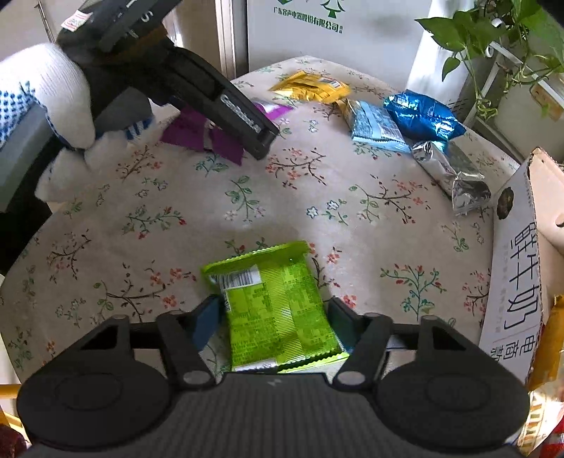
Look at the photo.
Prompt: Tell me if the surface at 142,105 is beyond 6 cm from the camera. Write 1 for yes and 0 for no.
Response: 1

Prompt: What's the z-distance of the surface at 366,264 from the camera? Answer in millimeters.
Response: approximately 178 mm

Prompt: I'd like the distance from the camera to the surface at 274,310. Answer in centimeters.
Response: approximately 13.4 cm

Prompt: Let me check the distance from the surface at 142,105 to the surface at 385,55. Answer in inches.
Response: approximately 14.9 in

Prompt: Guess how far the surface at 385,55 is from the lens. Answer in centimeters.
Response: approximately 31.3 cm

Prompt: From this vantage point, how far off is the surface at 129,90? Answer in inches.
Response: approximately 4.6 in

